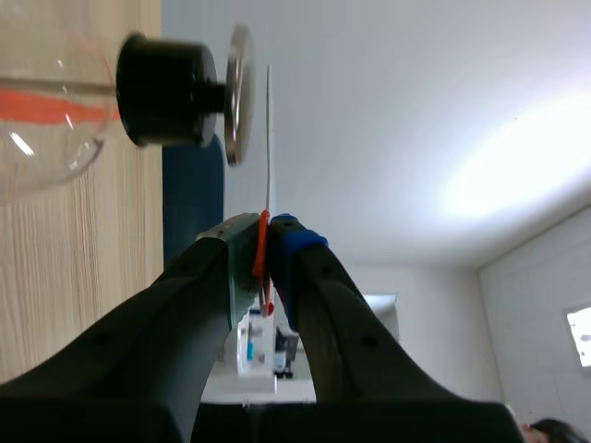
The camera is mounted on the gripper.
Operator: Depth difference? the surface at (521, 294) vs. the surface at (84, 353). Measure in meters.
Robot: I'd say 2.31 metres.
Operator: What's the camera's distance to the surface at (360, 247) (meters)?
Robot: Its depth is about 2.55 metres.
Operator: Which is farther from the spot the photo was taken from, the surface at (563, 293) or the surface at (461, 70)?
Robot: I think the surface at (563, 293).
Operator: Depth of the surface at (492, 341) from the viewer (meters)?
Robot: I'd say 2.64 metres.
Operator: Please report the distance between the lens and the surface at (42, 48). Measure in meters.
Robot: Approximately 0.24 metres.
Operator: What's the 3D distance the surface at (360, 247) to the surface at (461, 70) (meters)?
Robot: Around 1.53 metres.
